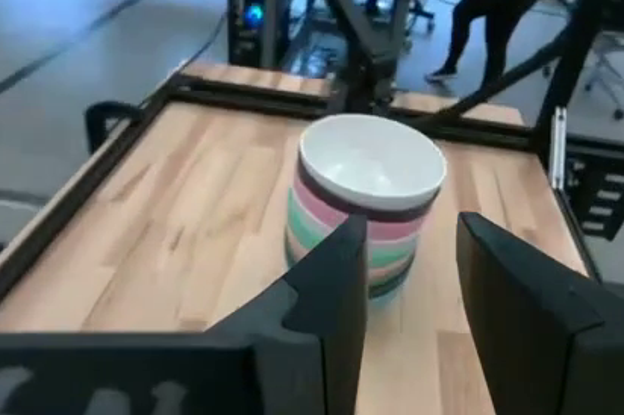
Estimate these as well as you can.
To be in line with the white bowl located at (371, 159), the fingertips should slide 0.5 centimetres to the left.
The distance from the camera to the white bowl is 49.7 centimetres.
